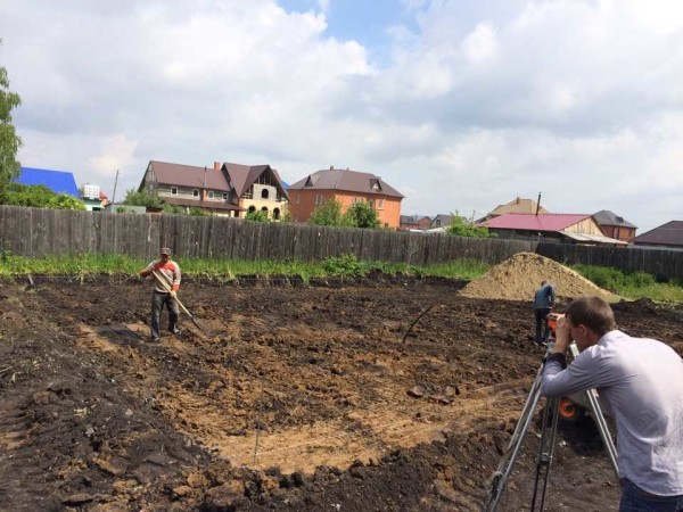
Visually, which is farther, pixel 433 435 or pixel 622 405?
pixel 433 435

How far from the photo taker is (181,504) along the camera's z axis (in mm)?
4090

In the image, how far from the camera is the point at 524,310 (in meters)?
16.5

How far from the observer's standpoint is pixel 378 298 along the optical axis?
55.2 feet

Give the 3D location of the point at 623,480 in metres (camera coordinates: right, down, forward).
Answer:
(1.30, 1.03, 2.58)

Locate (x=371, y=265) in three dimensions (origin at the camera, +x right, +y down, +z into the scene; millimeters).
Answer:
(1246, 400, 23188)

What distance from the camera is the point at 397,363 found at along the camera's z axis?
902cm

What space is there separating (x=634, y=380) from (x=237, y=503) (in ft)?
9.35

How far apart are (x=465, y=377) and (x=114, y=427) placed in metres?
5.15

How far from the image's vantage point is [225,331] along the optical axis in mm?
10695

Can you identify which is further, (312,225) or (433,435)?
(312,225)

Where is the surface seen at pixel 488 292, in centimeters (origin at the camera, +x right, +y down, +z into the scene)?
(518, 130, 1972)

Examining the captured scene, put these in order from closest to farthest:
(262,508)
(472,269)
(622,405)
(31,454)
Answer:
(622,405), (262,508), (31,454), (472,269)

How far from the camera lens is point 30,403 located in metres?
5.84

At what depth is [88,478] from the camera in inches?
171

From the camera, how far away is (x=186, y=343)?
31.5 ft

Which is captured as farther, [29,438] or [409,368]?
[409,368]

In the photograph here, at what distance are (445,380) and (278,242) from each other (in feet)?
47.5

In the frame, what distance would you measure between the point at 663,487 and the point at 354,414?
4331mm

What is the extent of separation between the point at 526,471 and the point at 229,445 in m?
2.84

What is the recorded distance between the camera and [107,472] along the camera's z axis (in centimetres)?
448

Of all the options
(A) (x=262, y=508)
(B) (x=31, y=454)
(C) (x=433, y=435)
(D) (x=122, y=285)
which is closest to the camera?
(A) (x=262, y=508)

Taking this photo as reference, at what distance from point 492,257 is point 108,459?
26644 millimetres
